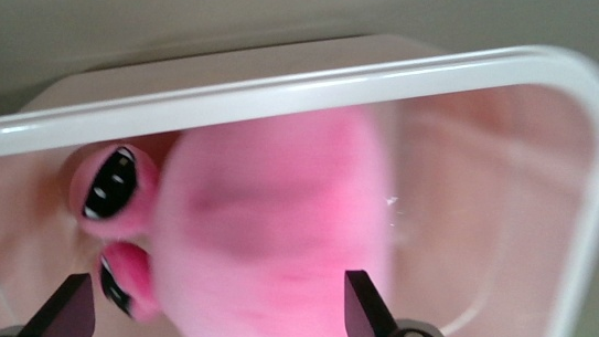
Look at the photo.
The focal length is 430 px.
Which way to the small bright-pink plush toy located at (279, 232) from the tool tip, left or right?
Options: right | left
right
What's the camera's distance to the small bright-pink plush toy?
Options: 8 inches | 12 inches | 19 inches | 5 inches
8 inches
